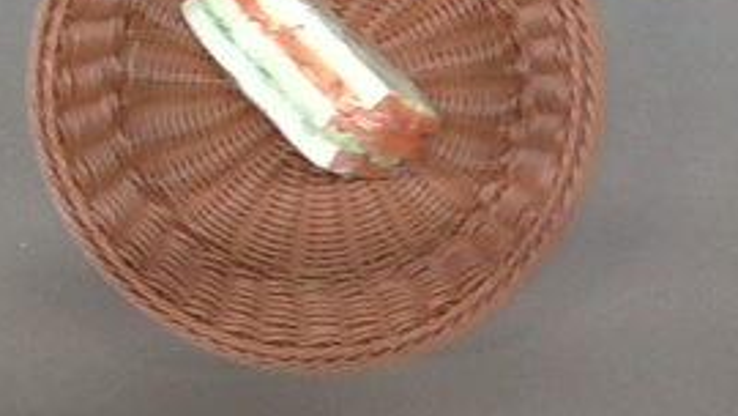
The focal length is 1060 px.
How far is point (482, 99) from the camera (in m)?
0.588
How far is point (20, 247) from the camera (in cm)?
61.3
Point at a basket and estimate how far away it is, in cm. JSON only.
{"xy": [124, 225], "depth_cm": 57.6}
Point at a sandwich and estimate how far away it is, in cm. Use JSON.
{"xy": [307, 64], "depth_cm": 48.6}
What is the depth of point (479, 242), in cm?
58.7
